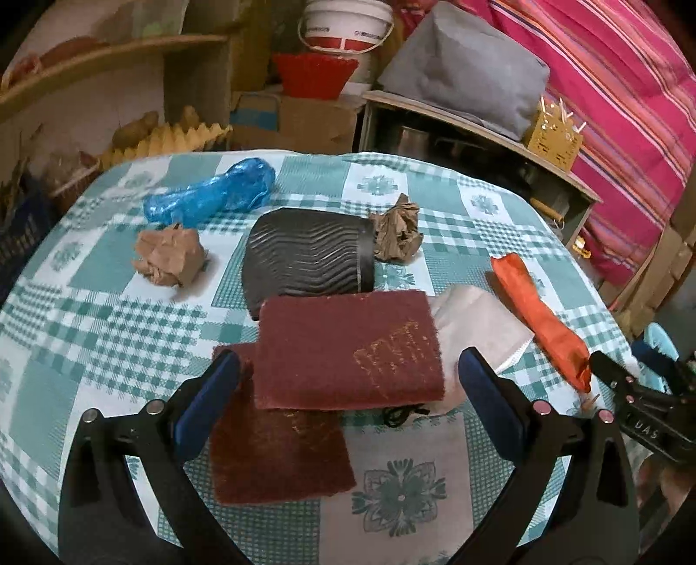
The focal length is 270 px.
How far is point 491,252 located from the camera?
10.05 inches

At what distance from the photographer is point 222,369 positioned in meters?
0.09

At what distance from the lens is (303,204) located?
0.26 meters

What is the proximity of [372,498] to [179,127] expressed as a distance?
2.672 feet

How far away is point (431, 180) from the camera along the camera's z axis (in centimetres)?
34.3

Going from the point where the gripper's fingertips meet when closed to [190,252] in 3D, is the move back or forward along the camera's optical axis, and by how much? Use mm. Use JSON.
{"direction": "forward", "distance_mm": 21}

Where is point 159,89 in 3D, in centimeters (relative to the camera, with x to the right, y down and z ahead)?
(-56.0, -55.8, 49.8)

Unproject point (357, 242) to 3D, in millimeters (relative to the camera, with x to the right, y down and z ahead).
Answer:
(5, -19, 144)

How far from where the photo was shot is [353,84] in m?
0.71

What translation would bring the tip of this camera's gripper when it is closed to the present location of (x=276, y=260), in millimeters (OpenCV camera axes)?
(-38, -43, 11)

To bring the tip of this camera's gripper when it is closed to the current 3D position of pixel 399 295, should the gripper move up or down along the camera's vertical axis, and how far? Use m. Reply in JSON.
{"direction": "up", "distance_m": 0.026}

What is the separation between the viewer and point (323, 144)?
574 mm

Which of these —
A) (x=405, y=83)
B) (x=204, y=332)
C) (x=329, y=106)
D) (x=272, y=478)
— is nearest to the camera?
(x=272, y=478)

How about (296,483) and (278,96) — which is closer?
(296,483)

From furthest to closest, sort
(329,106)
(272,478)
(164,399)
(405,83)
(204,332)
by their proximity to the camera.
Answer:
(405,83), (329,106), (204,332), (164,399), (272,478)

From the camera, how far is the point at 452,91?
0.60m

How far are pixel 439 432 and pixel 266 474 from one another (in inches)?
3.61

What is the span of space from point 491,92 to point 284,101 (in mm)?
559

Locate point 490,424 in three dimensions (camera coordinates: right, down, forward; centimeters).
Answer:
(5.0, 5.2, 7.4)

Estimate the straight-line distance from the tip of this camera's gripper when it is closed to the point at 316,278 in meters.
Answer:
0.04

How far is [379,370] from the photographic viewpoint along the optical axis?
0.358 ft

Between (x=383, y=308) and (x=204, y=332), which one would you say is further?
(x=204, y=332)

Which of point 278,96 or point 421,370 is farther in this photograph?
point 278,96

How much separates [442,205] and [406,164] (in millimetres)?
78

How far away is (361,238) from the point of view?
0.14 metres

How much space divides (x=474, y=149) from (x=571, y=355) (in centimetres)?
90.9

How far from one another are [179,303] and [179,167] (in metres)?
0.23
